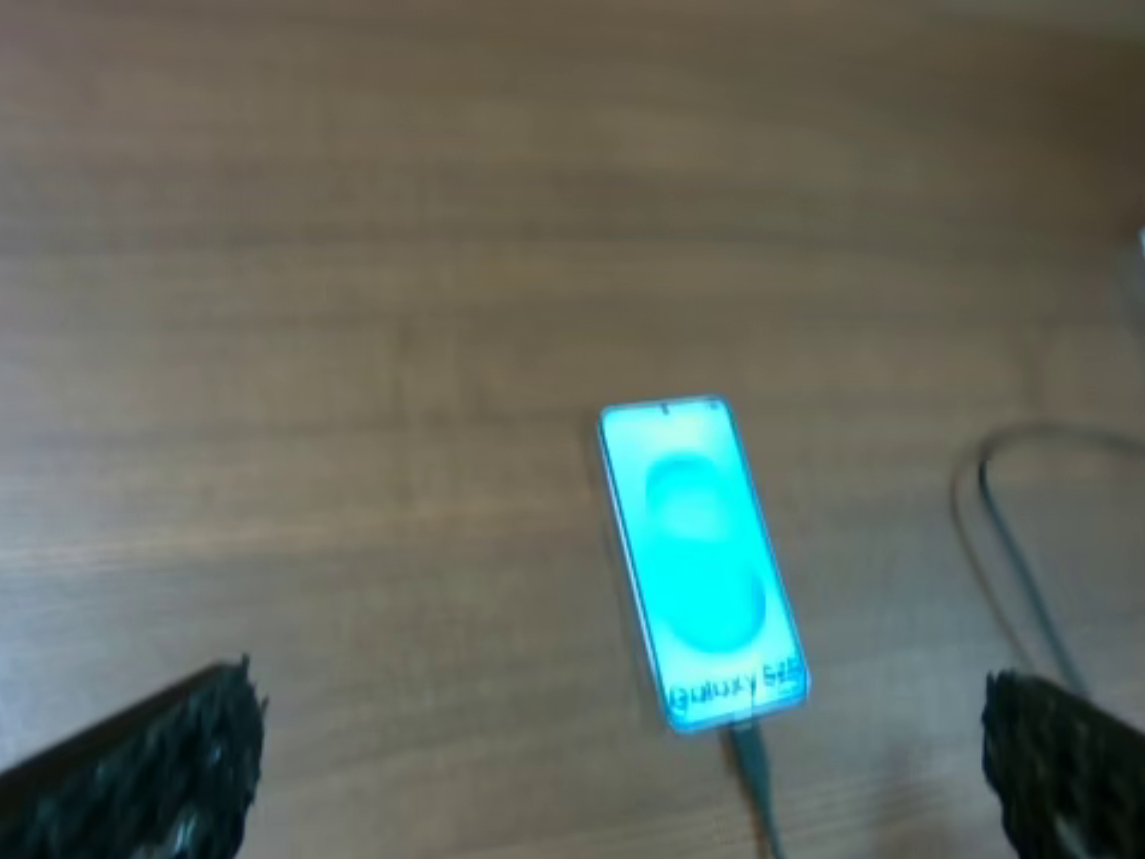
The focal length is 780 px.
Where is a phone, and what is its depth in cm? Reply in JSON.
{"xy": [714, 608], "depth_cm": 34.8}
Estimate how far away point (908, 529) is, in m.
0.41
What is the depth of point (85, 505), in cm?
29.3
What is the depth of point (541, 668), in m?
0.32
